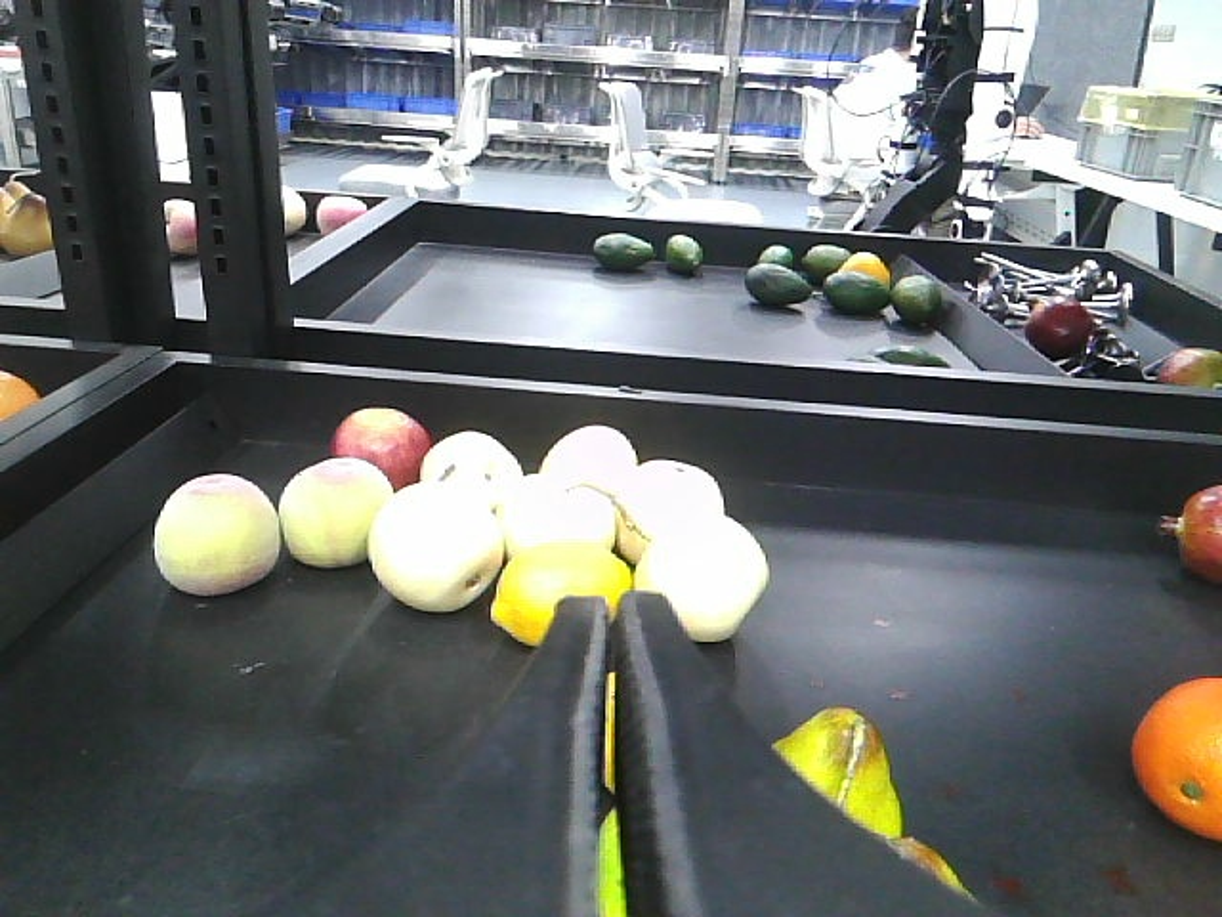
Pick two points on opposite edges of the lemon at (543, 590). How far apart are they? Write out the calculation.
True size ≈ 8.6 cm
Endpoints: (491, 613), (620, 559)
Apparent size = √((620 − 491)² + (613 − 559)²) = 140 px
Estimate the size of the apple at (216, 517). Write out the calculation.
True size ≈ 7.8 cm
Endpoints: (216, 474), (216, 595)
Apparent size = 595 − 474 = 121 px
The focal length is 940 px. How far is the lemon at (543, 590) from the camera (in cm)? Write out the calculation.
Distance = focal length × true size ÷ apparent size = 940 × 8.6 ÷ 140 = 57.7 cm
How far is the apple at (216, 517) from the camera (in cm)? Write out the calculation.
Distance = focal length × true size ÷ apparent size = 940 × 7.8 ÷ 121 = 60.6 cm
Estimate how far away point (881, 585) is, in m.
0.687
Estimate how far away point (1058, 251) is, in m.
1.566
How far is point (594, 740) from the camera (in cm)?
8.5
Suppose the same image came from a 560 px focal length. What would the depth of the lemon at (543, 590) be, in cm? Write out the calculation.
Distance = focal length × true size ÷ apparent size = 560 × 8.6 ÷ 140 = 34.4 cm
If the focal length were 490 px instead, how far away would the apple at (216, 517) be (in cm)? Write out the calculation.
Distance = focal length × true size ÷ apparent size = 490 × 7.8 ÷ 121 = 31.6 cm
